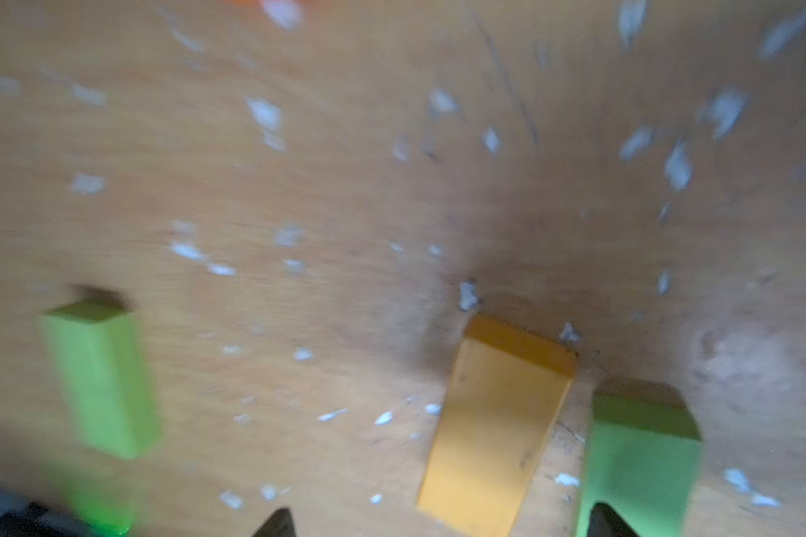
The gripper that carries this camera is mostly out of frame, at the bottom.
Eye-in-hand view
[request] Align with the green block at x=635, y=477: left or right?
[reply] Right
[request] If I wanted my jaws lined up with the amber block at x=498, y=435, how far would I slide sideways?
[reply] Right 17 millimetres
